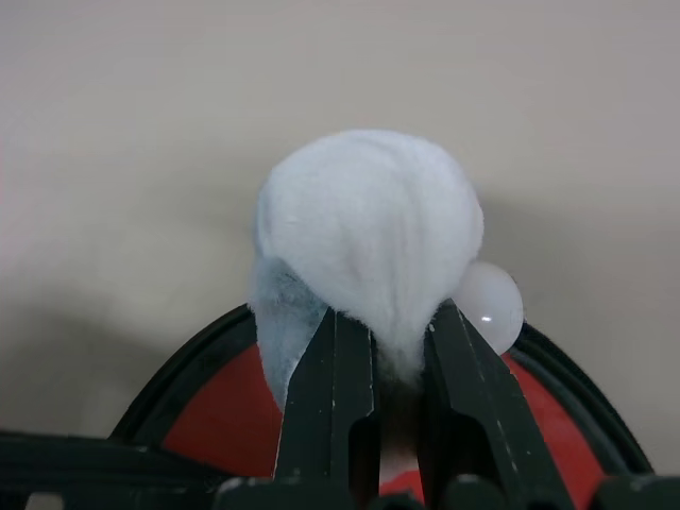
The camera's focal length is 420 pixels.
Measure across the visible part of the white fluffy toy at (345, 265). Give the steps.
Actual size ≈ 4.8 cm
Endpoints: (252, 276), (476, 252)
Apparent size = √((476 - 252)² + (276 - 252)²) = 225 px
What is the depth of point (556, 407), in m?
0.116
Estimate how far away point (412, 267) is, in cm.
7.2
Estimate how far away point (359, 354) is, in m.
0.064
